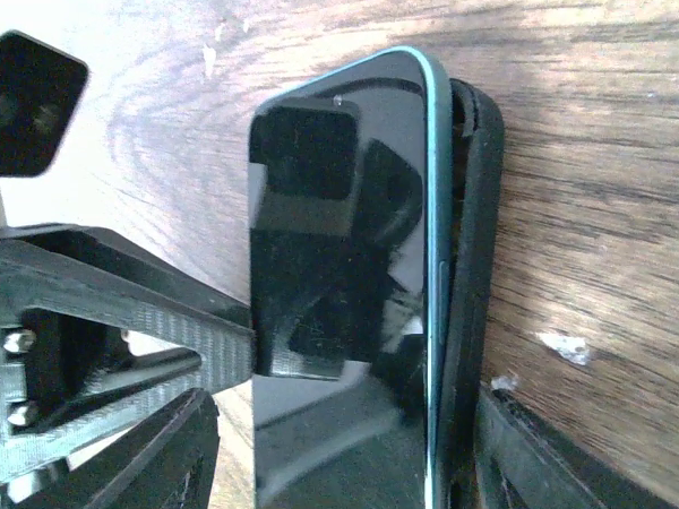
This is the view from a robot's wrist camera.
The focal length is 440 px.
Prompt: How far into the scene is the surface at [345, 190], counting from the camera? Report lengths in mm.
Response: Roughly 107 mm.

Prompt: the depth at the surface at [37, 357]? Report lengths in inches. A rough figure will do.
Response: Roughly 5 in.

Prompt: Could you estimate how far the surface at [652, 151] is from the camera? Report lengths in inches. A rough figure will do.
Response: Roughly 3 in.

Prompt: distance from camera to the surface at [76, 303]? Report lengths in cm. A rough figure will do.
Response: Roughly 12 cm.

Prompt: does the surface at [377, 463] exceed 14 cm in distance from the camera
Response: No.

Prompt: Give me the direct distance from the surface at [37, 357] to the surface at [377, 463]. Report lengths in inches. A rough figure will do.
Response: Roughly 4 in.

